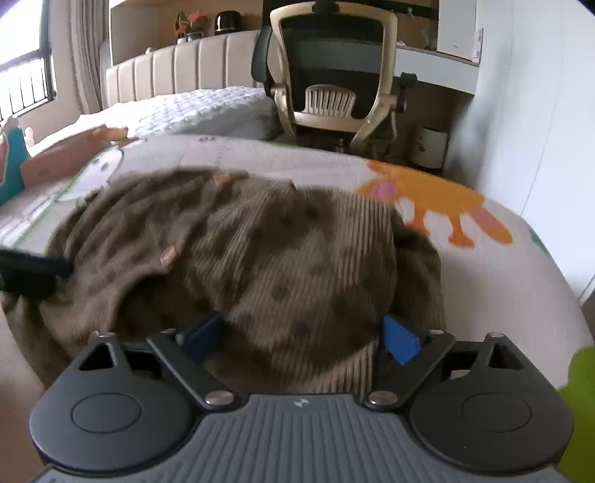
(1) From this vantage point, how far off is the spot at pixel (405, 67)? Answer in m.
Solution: Around 1.036 m.
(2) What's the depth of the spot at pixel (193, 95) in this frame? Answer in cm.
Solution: Around 108.4 cm.
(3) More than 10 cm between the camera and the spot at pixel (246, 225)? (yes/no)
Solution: Yes.
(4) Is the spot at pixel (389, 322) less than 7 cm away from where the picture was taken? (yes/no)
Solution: No.
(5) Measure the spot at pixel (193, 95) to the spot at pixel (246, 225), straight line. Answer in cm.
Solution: Around 130.7 cm.
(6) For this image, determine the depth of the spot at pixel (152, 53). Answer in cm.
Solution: Around 116.4 cm.
